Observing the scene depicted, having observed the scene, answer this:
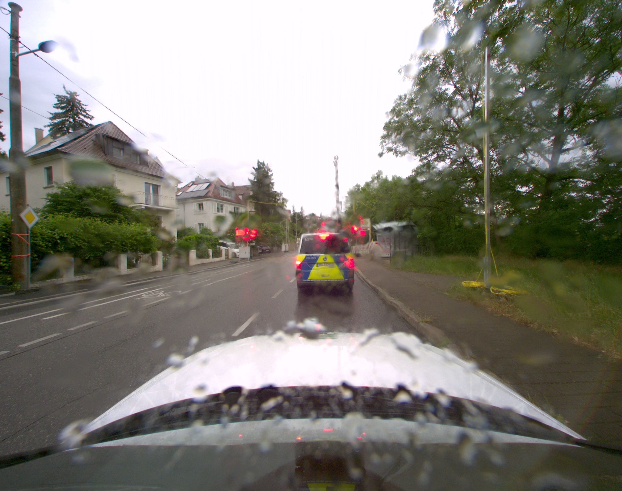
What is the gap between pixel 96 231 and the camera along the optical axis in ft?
34.1

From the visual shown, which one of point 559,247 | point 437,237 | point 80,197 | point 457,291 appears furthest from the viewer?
point 437,237

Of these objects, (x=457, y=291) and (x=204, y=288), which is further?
(x=204, y=288)

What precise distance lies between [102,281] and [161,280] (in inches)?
92.2

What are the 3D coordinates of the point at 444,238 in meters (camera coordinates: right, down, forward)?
(9.47, -0.42, 17.14)

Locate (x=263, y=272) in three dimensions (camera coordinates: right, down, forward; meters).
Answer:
(-2.96, 1.61, 13.32)

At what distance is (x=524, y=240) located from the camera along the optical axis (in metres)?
11.4

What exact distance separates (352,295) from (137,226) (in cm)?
1298

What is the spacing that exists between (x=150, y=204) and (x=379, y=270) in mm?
20887

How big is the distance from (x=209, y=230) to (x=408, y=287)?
2973cm

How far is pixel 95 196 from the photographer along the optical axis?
1407 centimetres

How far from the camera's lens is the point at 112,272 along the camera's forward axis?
11.2m

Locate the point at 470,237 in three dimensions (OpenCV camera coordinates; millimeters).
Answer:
(10752, -449, 16141)

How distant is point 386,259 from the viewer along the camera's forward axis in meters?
18.7

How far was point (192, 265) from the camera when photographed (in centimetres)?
1763

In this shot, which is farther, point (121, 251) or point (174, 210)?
point (174, 210)

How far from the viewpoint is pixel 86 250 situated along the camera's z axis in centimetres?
1013

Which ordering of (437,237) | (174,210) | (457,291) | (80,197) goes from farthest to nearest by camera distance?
(174,210) > (437,237) > (80,197) > (457,291)

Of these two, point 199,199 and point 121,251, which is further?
point 199,199

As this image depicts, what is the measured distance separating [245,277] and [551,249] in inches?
551

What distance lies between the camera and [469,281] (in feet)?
18.5

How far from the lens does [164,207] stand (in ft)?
72.7

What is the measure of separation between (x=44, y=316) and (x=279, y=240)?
3901 centimetres
